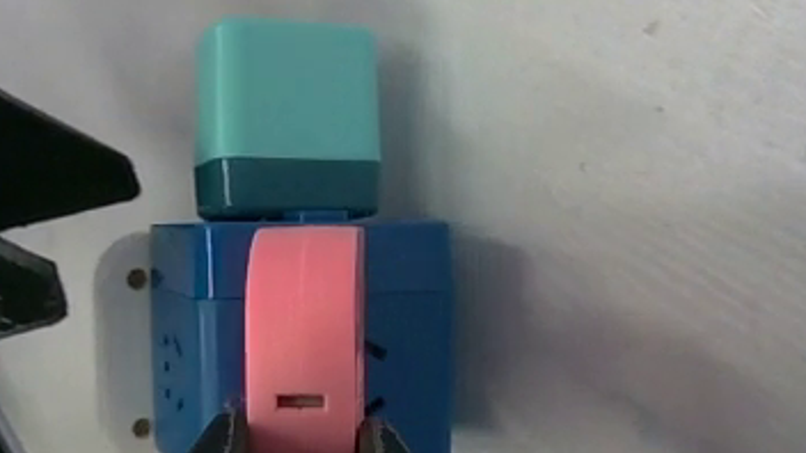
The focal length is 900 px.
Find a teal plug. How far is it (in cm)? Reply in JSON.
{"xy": [287, 88], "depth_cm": 20.2}
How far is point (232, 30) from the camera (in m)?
0.200
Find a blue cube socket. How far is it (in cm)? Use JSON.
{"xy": [200, 259], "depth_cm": 18.7}
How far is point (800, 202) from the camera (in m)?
0.160
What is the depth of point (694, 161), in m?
0.175
